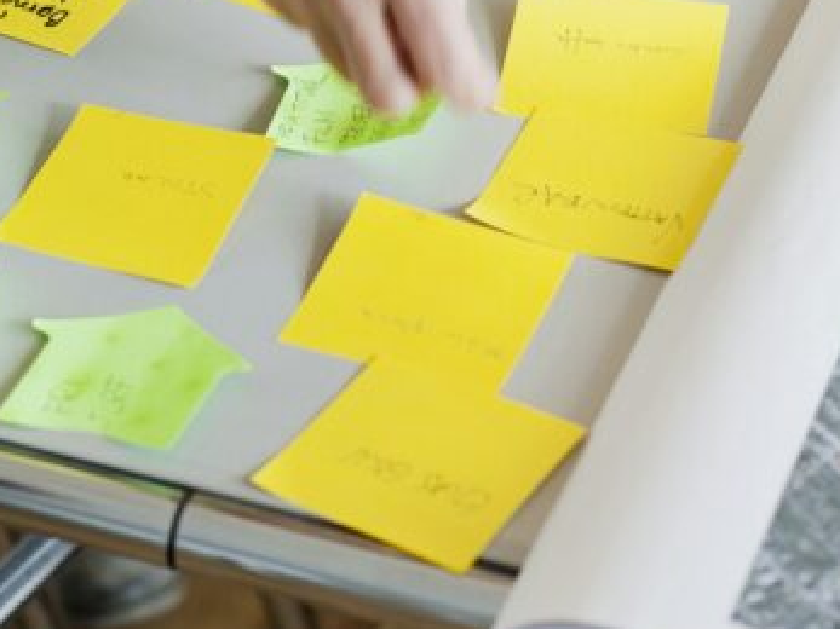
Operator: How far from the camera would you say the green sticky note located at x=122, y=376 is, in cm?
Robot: roughly 111.7 cm
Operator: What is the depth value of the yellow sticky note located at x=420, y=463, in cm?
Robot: roughly 107.9 cm
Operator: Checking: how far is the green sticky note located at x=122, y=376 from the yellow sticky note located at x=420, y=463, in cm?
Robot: roughly 10.0 cm
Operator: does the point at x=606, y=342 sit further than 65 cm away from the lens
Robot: yep
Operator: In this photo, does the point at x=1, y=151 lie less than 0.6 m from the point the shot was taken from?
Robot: nope
